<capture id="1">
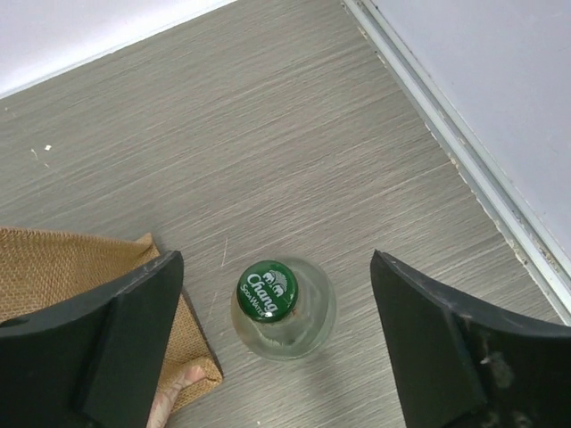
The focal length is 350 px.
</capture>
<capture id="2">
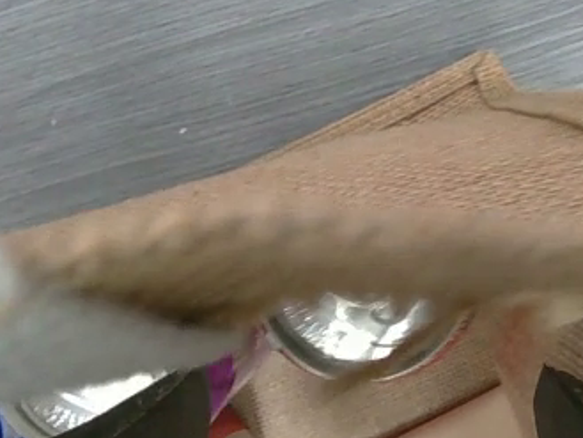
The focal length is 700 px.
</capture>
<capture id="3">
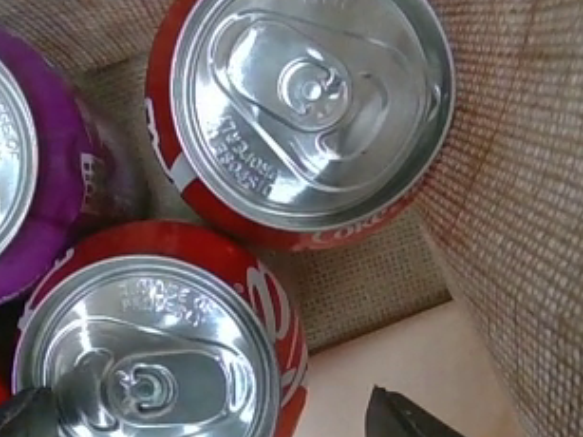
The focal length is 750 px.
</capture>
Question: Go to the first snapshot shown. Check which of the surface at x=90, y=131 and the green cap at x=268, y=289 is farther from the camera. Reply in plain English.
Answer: As for the surface at x=90, y=131 and the green cap at x=268, y=289, the farther away is the surface at x=90, y=131.

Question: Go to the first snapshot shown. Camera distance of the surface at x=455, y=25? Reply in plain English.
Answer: The surface at x=455, y=25 has a depth from the camera of 33.8 cm.

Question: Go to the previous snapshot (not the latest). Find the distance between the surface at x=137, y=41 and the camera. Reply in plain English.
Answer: From where the picture was taken, the surface at x=137, y=41 is about 29.8 cm away.

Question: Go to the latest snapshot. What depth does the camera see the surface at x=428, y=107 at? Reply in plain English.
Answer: The depth of the surface at x=428, y=107 is 15.5 cm.

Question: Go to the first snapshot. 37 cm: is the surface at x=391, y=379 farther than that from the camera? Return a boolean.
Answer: False

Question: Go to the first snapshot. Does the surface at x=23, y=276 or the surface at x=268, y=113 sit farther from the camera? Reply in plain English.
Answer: From the camera's viewpoint, the farther of the surface at x=23, y=276 and the surface at x=268, y=113 is the surface at x=268, y=113.

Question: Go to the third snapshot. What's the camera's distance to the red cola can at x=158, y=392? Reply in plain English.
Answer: As far as I can tell, the red cola can at x=158, y=392 is 14.1 cm from the camera.

